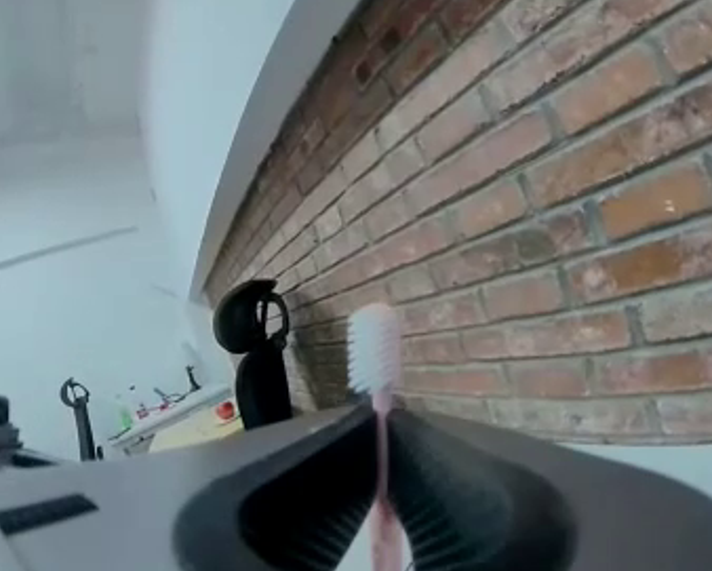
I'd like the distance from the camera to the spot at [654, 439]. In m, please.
0.26m
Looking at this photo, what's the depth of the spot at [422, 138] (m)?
0.40m
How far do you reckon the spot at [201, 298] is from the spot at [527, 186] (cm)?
245cm
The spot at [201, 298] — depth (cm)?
233cm
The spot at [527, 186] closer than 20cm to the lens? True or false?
False
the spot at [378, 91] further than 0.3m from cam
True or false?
True
